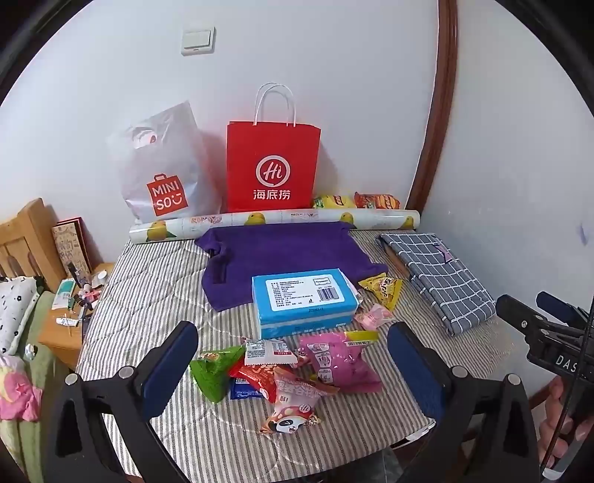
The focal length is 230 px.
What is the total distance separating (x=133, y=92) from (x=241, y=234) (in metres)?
0.52

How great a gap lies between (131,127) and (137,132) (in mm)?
21

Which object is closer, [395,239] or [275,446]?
[275,446]

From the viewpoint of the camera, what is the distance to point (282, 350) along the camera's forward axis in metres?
0.28

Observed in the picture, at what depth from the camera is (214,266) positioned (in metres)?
0.41

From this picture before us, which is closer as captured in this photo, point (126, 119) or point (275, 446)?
point (275, 446)

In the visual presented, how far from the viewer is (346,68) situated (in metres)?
0.47

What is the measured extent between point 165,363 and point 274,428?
20.6 cm

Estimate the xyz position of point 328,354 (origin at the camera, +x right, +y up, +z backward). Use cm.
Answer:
(4.5, -12.0, -26.5)

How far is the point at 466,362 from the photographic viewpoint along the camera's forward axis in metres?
0.30

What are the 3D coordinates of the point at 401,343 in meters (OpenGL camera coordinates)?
(0.047, -0.037, -0.086)

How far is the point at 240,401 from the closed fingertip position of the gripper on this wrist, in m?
0.21

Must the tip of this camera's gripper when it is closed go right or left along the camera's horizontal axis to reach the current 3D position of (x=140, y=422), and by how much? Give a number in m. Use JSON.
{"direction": "left", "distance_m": 0.044}

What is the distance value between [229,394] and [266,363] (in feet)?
0.23

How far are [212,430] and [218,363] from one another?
9.3 centimetres

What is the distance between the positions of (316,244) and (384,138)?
0.45 metres

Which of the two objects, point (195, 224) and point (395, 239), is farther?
point (395, 239)

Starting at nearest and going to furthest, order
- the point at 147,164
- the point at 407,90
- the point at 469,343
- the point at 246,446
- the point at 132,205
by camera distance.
1. the point at 246,446
2. the point at 469,343
3. the point at 147,164
4. the point at 132,205
5. the point at 407,90

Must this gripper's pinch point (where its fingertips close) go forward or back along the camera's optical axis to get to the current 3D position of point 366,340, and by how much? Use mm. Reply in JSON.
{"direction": "forward", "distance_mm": 142}

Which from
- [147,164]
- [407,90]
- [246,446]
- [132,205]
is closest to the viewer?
[246,446]

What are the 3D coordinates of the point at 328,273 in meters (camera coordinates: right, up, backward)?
(0.062, -0.027, -0.389)

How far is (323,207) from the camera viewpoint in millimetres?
656

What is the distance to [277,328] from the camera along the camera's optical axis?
1.069 feet

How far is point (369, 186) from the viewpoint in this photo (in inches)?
29.55

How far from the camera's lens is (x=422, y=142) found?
0.67 metres

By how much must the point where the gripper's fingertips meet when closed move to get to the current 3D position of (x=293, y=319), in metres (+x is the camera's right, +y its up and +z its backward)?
(0.001, -0.055, -0.193)

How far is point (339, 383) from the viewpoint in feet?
0.84
